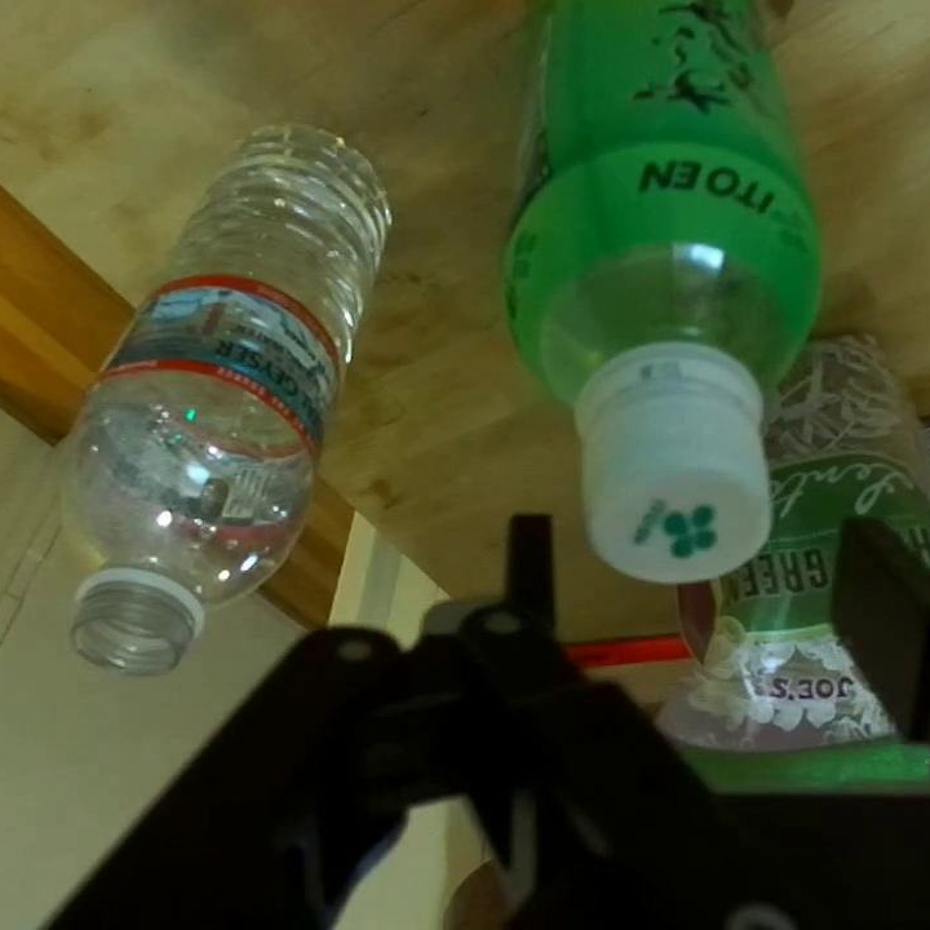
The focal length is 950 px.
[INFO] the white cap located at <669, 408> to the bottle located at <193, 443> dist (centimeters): 13
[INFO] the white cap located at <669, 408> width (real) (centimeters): 3
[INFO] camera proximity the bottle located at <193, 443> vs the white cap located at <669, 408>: white cap
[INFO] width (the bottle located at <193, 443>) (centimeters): 6
